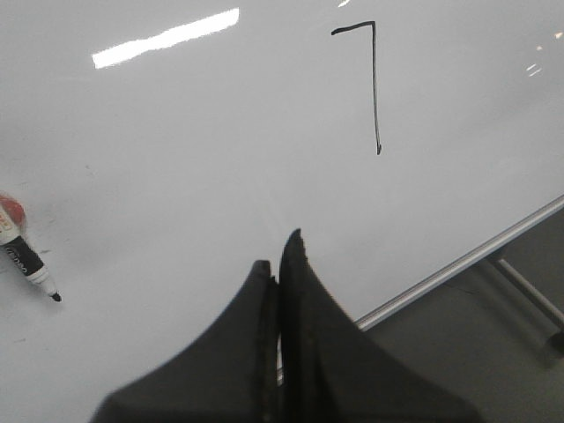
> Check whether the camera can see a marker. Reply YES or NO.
YES
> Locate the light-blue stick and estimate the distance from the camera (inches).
This image doesn't seem to have a light-blue stick in it.
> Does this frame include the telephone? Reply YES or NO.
NO
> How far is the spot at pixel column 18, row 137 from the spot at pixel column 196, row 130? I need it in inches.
approx. 5.0 inches
